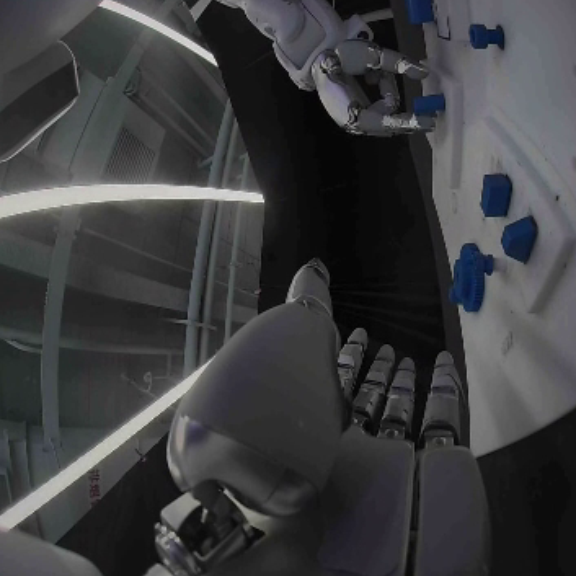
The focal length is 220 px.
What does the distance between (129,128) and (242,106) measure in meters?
1.64

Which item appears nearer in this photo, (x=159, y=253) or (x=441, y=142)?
(x=441, y=142)

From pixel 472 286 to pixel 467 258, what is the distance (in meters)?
0.02

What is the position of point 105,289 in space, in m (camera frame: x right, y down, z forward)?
(-1.693, 0.014, 1.676)

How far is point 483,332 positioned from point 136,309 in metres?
2.53

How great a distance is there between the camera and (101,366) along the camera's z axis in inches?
68.86

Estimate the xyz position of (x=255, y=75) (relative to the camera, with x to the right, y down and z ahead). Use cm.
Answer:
(-21.6, -107.0, 116.4)

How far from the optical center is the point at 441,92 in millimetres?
149

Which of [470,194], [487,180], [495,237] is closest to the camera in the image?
[487,180]

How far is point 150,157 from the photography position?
2.21m

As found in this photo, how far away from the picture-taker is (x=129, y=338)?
194.1 cm

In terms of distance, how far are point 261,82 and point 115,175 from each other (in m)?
1.83

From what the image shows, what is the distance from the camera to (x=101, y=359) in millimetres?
1749

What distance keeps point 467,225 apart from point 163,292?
8.195 feet

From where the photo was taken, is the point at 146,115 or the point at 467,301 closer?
the point at 467,301

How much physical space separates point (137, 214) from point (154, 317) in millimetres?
876

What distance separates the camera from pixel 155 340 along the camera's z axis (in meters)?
2.19

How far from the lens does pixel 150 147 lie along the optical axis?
7.185 ft

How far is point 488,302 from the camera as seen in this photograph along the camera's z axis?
12.8 centimetres

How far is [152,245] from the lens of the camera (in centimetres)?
208.9

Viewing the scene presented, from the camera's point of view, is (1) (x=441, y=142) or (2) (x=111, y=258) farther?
(2) (x=111, y=258)

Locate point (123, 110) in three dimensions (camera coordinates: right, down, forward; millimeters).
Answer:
(-1878, -1596, 1821)

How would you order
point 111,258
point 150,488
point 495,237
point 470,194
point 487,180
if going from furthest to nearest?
point 111,258
point 150,488
point 470,194
point 495,237
point 487,180
